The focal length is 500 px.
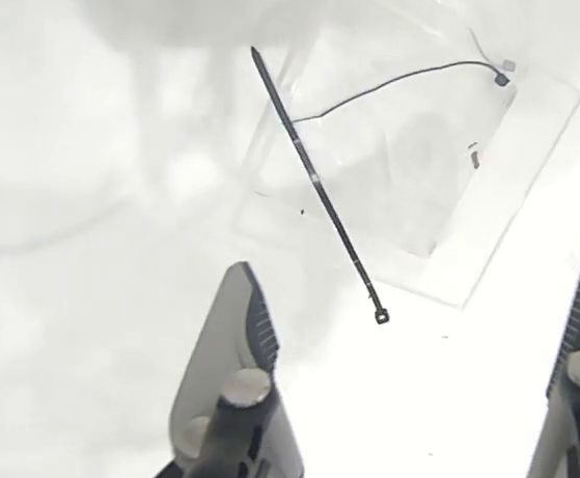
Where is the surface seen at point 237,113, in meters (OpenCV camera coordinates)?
(-0.017, -0.047, 0.193)

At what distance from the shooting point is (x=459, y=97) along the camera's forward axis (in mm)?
196

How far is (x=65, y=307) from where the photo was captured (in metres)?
0.215

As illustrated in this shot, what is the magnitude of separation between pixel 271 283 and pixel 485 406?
143 millimetres

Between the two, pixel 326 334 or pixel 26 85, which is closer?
pixel 26 85

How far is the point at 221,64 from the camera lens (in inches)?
7.34

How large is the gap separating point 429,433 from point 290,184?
161 millimetres

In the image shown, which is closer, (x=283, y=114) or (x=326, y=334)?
(x=283, y=114)

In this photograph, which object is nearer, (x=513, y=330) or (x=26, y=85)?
(x=26, y=85)

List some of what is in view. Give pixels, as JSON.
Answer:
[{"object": "clear plastic tray", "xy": [516, 149]}, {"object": "thin curved wire-like strand", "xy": [363, 94]}]

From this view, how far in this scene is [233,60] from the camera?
186 millimetres

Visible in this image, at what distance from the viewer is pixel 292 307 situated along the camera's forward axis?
0.225 metres

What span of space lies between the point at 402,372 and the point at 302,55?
0.511 feet

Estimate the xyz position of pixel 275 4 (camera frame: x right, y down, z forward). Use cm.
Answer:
(-0.3, -8.2, 18.0)

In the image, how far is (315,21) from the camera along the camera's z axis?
0.183 meters

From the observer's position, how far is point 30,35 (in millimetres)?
180

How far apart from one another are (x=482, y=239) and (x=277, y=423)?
0.165 m

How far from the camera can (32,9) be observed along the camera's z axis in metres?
0.177
